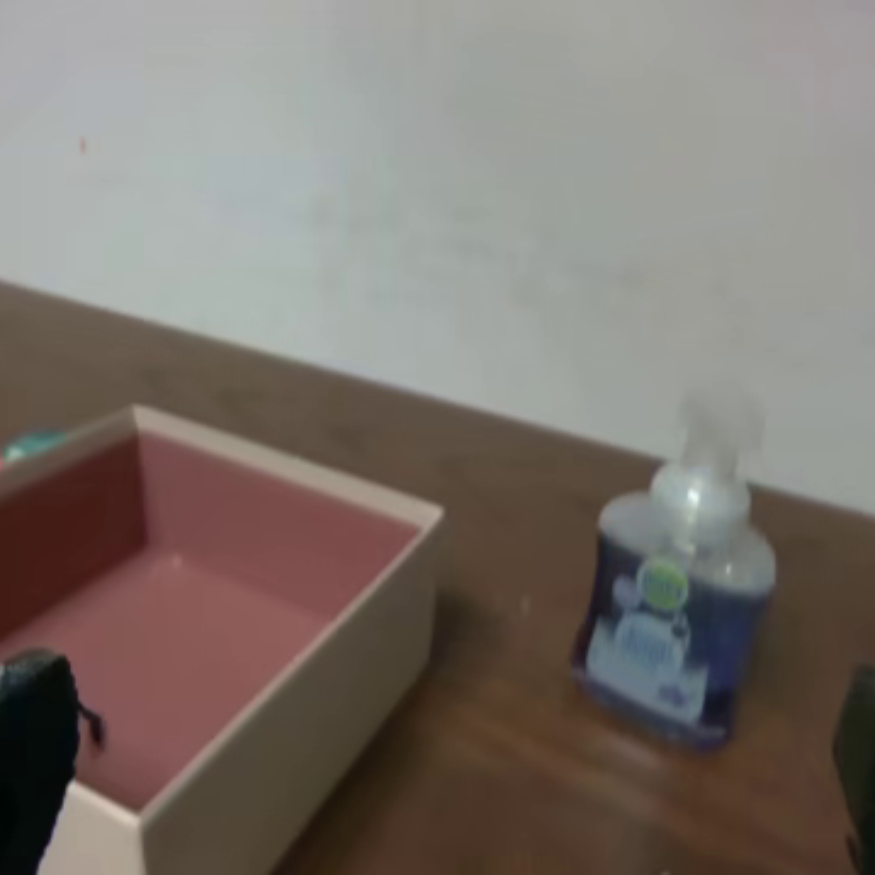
If something struck the purple soap pump bottle at (684, 567) on its left as seen in the photo, would the purple soap pump bottle at (684, 567) move toward the edge or the middle of the frame? Answer in JSON. -> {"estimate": "the edge"}
Hit the purple soap pump bottle at (684, 567) from its left side, as seen in the image: would it move toward the picture's middle? Answer in JSON. -> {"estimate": "no"}
